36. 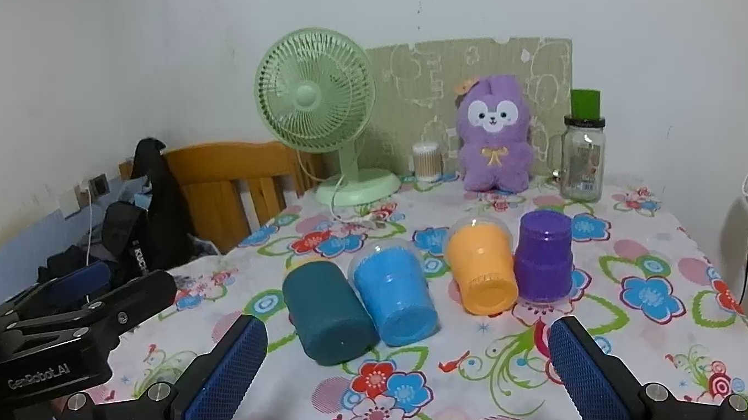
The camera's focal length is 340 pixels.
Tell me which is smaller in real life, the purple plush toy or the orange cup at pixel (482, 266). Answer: orange cup
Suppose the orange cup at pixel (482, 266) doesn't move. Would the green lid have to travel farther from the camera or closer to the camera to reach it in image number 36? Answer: closer
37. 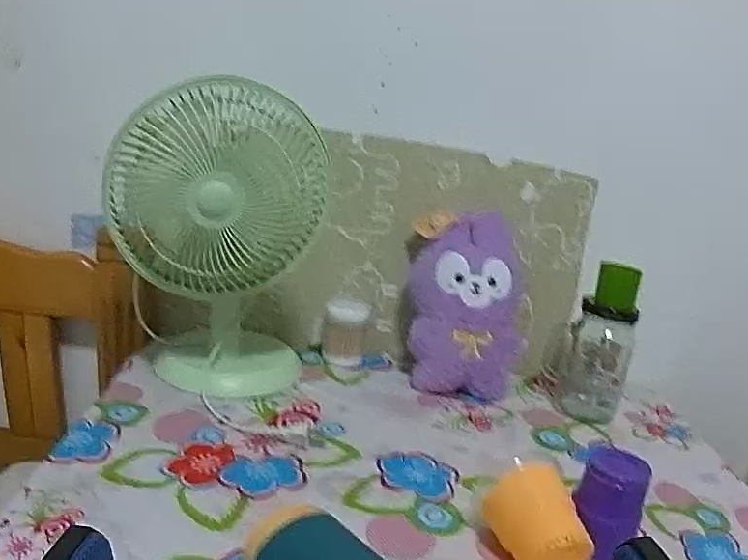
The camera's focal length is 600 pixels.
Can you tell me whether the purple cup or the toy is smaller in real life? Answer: purple cup
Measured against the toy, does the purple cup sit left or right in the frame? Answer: right
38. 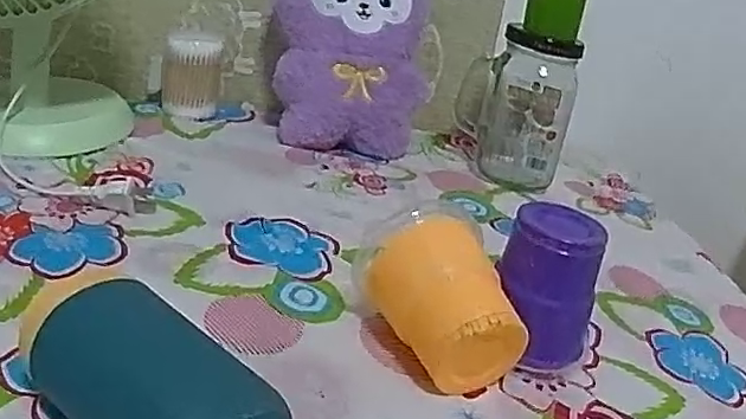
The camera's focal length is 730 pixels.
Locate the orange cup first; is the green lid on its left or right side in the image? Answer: right
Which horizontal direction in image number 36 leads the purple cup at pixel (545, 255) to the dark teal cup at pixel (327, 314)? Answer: left
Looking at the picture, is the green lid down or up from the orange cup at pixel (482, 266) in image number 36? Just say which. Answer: up
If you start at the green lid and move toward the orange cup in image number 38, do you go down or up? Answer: down
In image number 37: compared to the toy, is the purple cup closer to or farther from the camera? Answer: closer
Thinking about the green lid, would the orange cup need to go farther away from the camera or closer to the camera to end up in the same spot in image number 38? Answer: farther
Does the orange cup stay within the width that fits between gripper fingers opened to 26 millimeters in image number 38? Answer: No
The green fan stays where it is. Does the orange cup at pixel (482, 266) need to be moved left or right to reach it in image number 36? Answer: left
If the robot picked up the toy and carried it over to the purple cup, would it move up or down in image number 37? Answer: down
